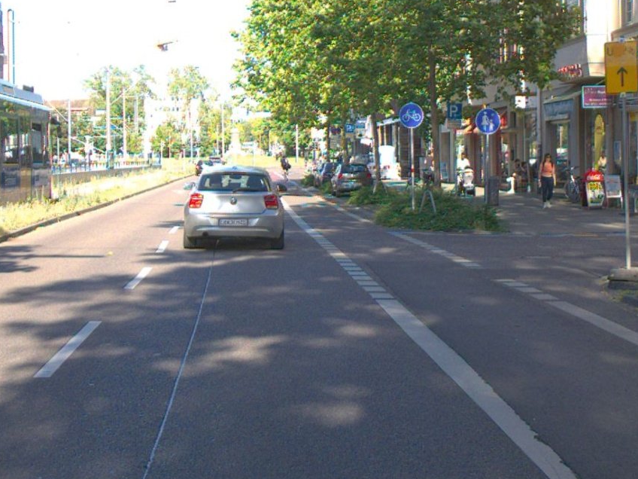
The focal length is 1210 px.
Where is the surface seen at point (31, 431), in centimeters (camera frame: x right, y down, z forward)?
(-162, 103, 684)

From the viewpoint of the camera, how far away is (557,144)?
148 ft

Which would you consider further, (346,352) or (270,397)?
(346,352)

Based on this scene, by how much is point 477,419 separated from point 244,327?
13.6 feet

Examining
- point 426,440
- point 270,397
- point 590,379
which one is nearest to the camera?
point 426,440

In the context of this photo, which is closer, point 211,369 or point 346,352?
point 211,369

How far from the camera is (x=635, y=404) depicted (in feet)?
25.6

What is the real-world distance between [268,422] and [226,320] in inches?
179

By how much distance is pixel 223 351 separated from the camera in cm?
980

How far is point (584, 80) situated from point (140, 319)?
27.6 meters

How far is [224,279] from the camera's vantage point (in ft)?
52.2

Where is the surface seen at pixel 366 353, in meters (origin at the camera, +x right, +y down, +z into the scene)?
(0.38, 0.87, 9.82)

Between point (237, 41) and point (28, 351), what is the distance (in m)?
52.8

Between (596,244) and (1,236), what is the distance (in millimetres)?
11235

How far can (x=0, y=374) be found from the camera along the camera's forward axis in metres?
8.65

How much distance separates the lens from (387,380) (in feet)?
28.0

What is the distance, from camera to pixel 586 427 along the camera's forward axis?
7142 mm

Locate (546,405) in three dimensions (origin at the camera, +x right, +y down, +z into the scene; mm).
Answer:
(1430, 993, 7799)

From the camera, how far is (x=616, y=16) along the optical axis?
35.7 m

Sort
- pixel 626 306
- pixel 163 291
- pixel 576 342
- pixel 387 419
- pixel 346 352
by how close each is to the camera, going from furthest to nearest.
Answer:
pixel 163 291 > pixel 626 306 > pixel 576 342 > pixel 346 352 > pixel 387 419

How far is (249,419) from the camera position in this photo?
23.5ft

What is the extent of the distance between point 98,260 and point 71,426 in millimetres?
12311
